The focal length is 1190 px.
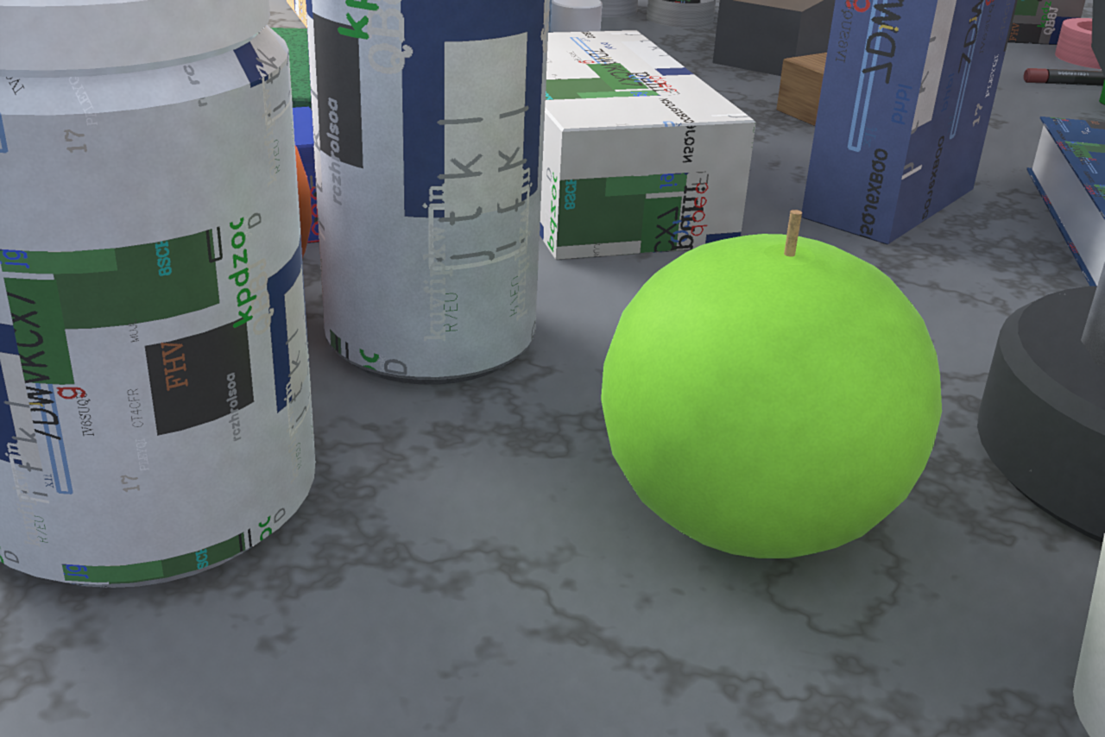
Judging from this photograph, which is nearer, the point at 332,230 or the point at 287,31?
the point at 332,230

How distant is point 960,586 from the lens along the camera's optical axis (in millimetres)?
283

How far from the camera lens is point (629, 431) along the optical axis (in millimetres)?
267

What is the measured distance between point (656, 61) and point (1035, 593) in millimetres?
283

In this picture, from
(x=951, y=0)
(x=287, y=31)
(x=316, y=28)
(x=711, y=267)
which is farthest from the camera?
(x=287, y=31)

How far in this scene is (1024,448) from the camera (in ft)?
1.012

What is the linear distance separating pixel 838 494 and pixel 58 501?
0.540ft

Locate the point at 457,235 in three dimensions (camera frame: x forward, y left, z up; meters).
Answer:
(0.326, 0.026, 0.037)

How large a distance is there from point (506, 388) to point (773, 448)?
0.399 ft

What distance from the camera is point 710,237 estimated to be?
0.446m

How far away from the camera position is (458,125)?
31.1cm

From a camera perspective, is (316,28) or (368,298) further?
(368,298)

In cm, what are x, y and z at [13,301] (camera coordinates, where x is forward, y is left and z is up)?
(22.6, 10.3, 1.3)

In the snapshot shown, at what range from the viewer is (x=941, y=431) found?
1.125ft

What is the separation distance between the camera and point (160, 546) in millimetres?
259

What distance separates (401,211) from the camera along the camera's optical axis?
32.1cm

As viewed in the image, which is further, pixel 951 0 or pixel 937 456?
pixel 951 0

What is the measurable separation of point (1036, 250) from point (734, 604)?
0.848ft

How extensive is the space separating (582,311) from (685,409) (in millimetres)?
150

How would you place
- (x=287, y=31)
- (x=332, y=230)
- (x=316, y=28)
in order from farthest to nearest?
(x=287, y=31) → (x=332, y=230) → (x=316, y=28)

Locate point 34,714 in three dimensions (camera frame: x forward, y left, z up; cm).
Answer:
(23.5, 10.3, -6.9)

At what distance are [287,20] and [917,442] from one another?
0.565 metres

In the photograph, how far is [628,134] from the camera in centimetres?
41.6
